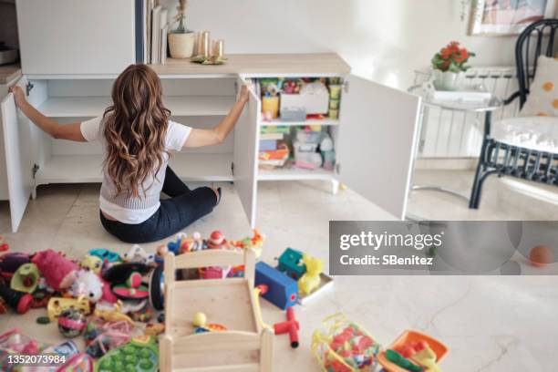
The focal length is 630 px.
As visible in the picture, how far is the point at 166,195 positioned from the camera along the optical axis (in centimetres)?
307

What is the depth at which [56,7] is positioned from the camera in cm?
266

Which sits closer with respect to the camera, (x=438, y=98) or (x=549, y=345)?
(x=549, y=345)

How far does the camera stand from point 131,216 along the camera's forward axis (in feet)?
8.25

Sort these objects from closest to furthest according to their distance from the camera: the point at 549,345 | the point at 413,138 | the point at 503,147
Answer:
the point at 549,345, the point at 413,138, the point at 503,147

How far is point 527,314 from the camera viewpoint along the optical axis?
7.41ft

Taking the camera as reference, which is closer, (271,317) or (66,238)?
(271,317)

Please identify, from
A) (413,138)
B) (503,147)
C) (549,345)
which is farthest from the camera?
(503,147)

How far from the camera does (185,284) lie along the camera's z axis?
191 centimetres

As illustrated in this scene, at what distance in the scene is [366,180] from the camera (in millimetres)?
2871

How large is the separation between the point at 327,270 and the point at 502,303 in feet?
2.17

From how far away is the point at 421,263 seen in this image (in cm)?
257

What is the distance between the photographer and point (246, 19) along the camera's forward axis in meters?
3.19

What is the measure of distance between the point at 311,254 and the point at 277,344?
62cm

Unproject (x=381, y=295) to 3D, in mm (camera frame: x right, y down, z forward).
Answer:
(381, 408, 2328)

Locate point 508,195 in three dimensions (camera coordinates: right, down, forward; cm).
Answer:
(121, 5, 330)

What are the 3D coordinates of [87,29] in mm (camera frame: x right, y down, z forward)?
(-830, -676, 2709)

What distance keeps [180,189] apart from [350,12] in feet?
4.22

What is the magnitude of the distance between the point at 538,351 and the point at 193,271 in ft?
3.91

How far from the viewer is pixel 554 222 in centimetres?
303

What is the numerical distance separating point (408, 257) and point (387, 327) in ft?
1.80

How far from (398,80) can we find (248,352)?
7.01 feet

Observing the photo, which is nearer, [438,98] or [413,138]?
[413,138]
